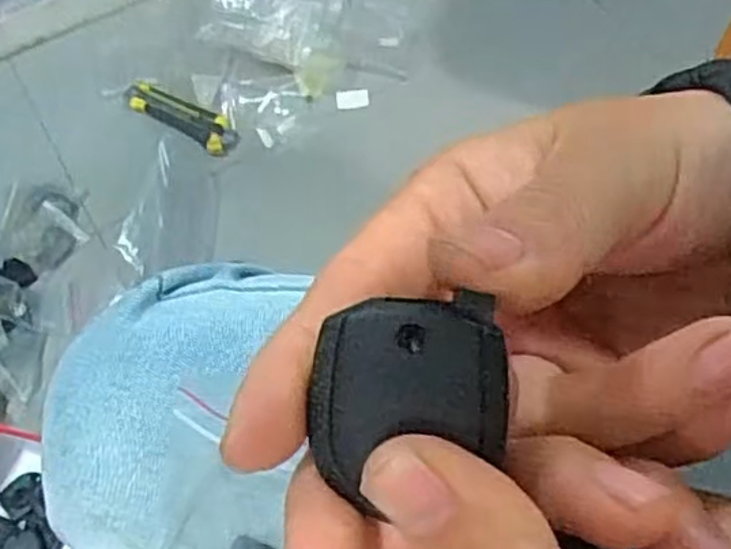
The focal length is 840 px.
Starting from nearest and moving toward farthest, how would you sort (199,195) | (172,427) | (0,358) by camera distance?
(172,427) → (0,358) → (199,195)

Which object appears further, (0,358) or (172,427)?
(0,358)

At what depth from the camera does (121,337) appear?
25.5 centimetres

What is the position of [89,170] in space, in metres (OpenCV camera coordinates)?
(-0.280, -0.105, 0.840)

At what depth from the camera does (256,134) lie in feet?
2.77

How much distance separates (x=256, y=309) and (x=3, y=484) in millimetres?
518

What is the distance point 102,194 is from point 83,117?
101 millimetres

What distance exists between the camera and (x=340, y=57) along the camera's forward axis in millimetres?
867

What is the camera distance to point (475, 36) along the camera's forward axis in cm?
93.0

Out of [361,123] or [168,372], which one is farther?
[361,123]

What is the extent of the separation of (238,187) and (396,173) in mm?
163

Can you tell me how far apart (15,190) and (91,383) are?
0.65 meters

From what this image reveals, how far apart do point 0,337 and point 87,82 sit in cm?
31.2

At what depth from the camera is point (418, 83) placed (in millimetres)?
885

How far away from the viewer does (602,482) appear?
12.9cm

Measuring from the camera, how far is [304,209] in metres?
0.84

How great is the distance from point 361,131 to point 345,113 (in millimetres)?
25

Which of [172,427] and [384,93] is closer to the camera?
[172,427]

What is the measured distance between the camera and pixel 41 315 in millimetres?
751

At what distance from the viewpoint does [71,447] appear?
247 millimetres

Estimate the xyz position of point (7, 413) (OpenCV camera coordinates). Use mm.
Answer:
(-306, 119, 706)

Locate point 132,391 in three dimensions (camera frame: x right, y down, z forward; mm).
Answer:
(-68, 34, 242)

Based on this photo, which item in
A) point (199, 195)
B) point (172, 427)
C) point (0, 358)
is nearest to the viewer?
point (172, 427)
